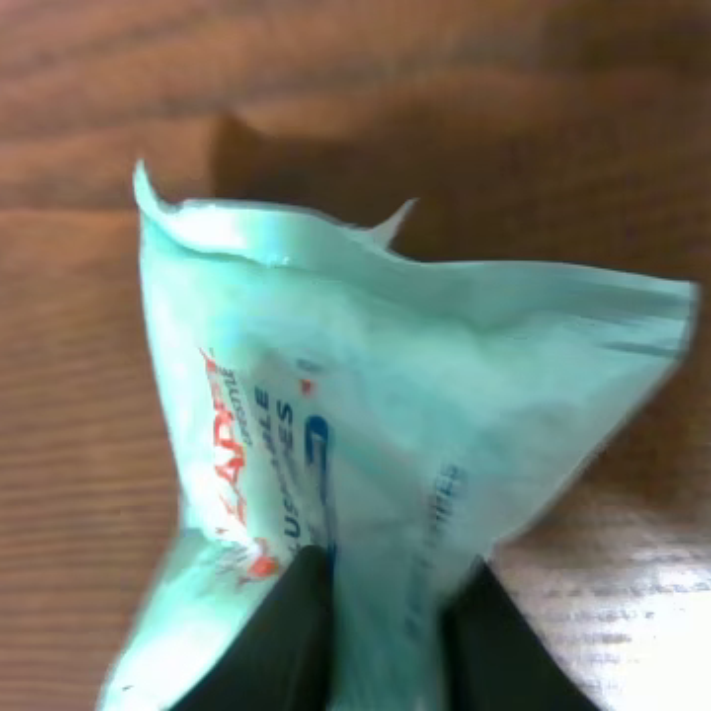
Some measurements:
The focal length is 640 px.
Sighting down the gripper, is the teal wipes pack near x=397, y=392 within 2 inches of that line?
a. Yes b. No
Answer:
a
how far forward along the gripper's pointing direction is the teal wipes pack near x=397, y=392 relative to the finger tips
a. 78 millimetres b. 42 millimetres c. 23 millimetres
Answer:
c
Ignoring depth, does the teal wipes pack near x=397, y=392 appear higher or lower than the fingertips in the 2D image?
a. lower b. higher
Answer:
b
